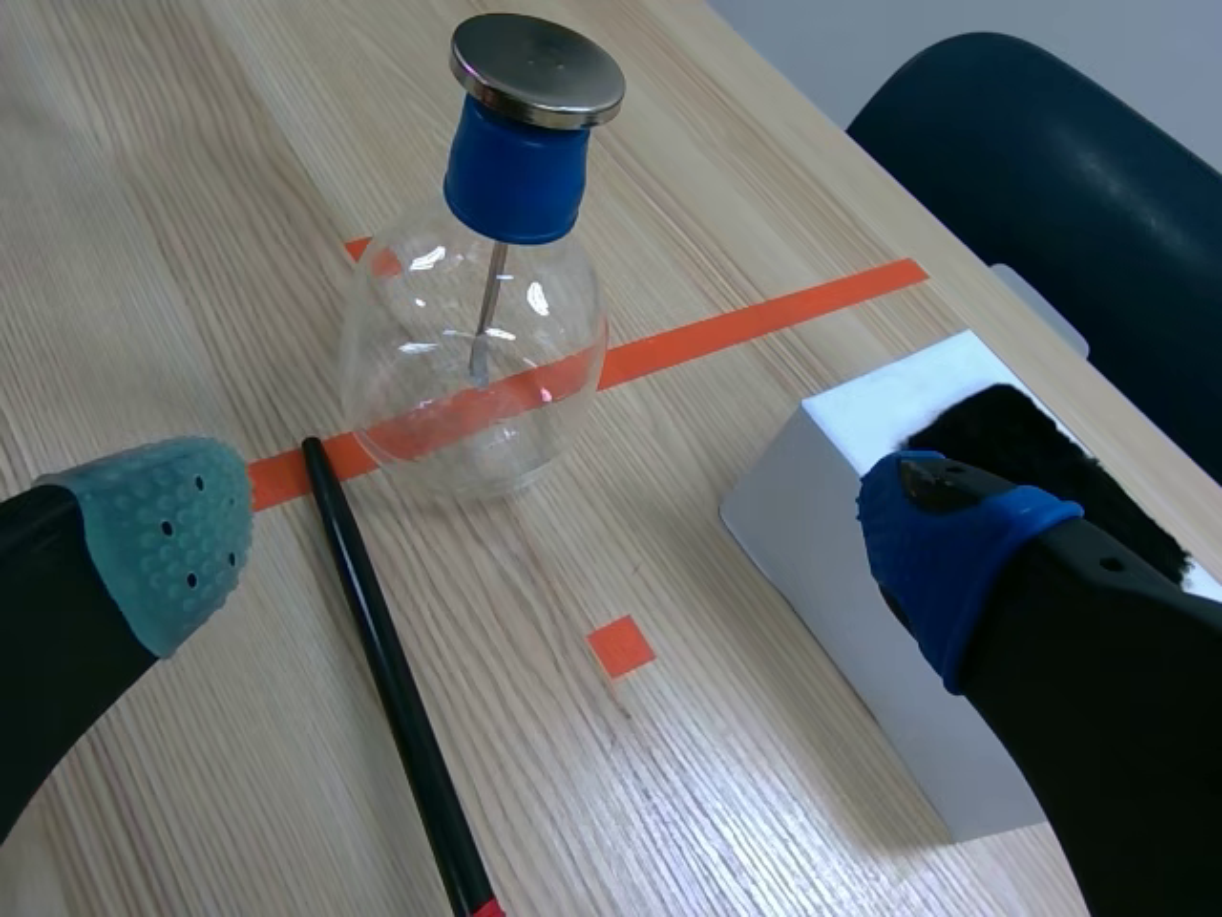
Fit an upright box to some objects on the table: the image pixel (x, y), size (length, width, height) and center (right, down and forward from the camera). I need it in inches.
1. clear glass jar: [413, 398]; [3.3, 1.8, 4.1]; [-2.0, -1.1, 10.2] in

